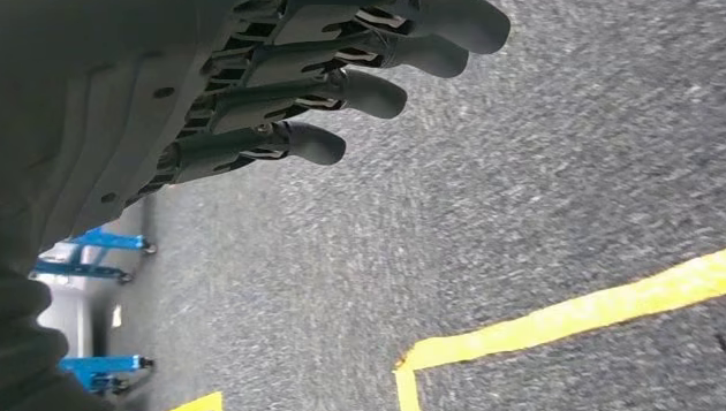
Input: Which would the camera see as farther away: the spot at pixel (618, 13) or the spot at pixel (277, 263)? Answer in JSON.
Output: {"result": "spot at pixel (277, 263)"}
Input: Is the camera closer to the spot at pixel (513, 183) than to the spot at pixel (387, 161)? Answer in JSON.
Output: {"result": true}
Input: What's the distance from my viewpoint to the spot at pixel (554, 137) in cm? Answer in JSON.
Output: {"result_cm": 51.6}
